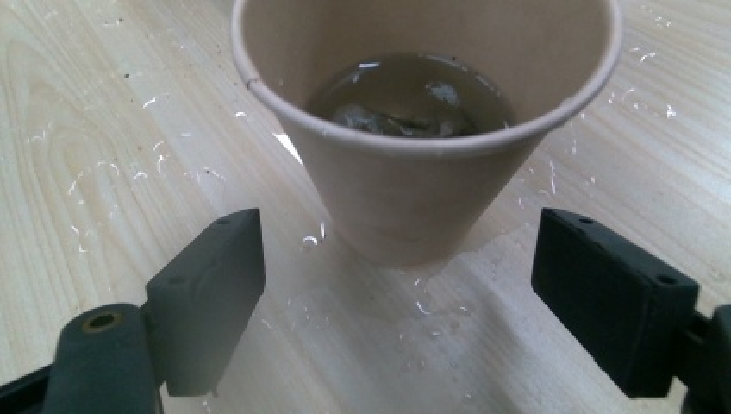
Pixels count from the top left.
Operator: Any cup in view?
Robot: yep
